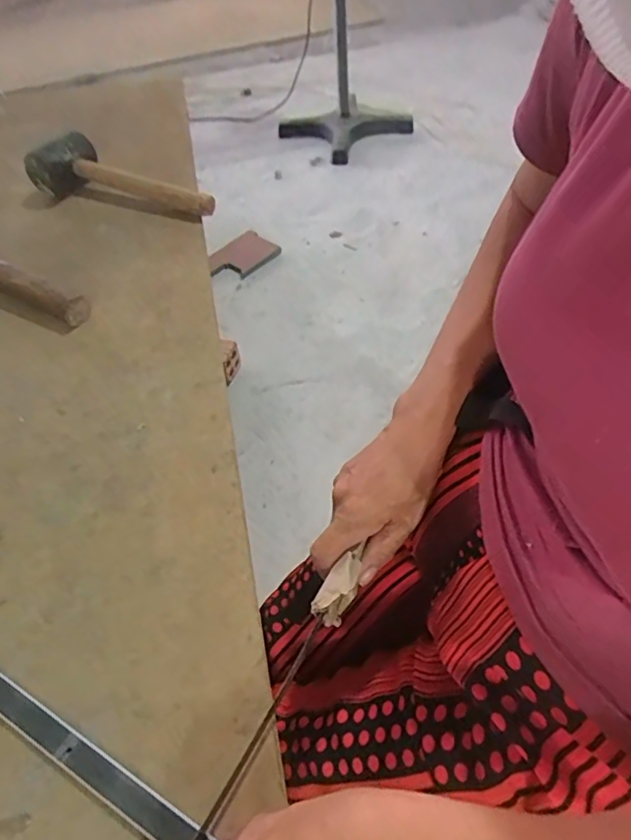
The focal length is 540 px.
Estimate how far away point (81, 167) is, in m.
0.643
